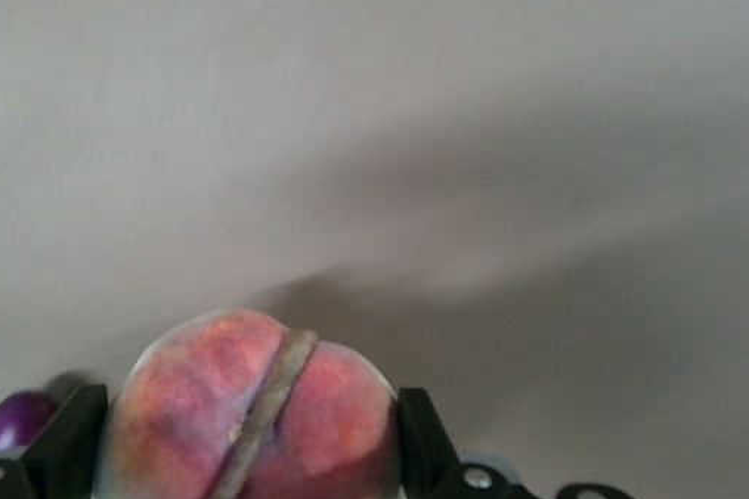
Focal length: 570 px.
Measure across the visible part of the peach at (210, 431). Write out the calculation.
Actual size ≈ 6.8 cm
Opposite edges: (104, 431), (396, 431)
Apparent size = 396 - 104 = 292 px
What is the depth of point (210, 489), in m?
0.116
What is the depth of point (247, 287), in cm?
21.7
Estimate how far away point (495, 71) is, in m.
0.196
